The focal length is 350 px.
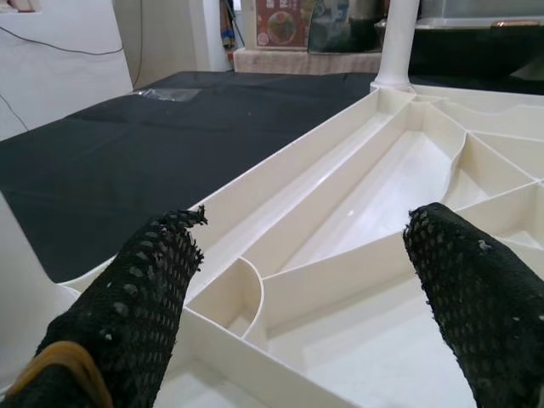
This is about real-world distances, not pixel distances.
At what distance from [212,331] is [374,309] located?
8.1 cm

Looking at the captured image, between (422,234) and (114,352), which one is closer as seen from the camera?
(114,352)

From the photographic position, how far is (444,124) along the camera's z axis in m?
0.316

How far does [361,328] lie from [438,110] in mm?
257

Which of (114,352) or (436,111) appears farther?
(436,111)

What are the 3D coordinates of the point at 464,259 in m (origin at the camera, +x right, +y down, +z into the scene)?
(0.042, 0.013, 0.074)

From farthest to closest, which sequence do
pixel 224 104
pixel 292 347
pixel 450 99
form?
pixel 224 104, pixel 450 99, pixel 292 347

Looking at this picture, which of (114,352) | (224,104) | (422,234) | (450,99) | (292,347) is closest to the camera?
(114,352)

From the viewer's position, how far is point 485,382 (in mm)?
67

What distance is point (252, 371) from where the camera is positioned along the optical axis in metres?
0.127

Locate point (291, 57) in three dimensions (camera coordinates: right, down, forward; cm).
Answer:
(5.7, -41.1, 98.2)

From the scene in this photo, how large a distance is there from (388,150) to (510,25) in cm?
42.0

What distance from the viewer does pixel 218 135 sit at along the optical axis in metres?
0.394

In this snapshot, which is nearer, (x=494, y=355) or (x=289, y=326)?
(x=494, y=355)

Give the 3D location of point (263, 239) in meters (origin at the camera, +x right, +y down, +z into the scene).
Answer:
(-0.004, 0.020, 0.179)

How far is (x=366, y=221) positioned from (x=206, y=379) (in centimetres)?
13.8

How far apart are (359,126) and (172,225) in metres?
0.322

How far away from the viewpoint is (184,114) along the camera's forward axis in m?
0.467

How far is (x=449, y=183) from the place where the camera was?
25.8 centimetres

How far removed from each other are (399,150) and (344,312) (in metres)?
0.202

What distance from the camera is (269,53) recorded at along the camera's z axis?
0.995m

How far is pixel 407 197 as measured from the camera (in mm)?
249

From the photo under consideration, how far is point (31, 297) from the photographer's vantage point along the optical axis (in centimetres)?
12.5
